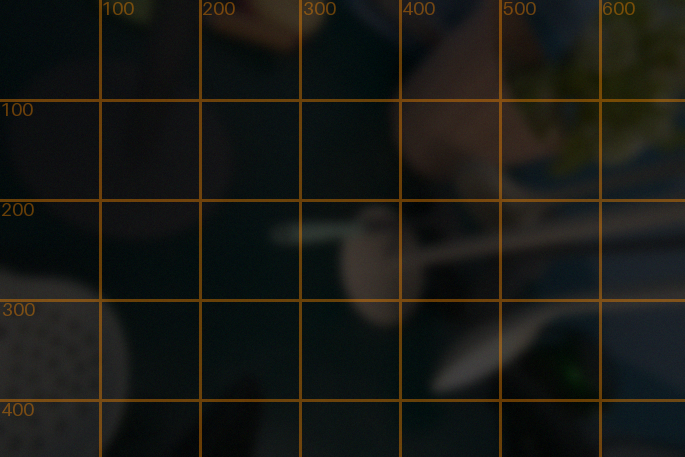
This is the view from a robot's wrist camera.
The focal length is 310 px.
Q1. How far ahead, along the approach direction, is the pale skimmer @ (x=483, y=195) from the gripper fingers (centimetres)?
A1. Roughly 21.7 cm.

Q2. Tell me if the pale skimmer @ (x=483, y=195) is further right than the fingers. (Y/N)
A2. Y

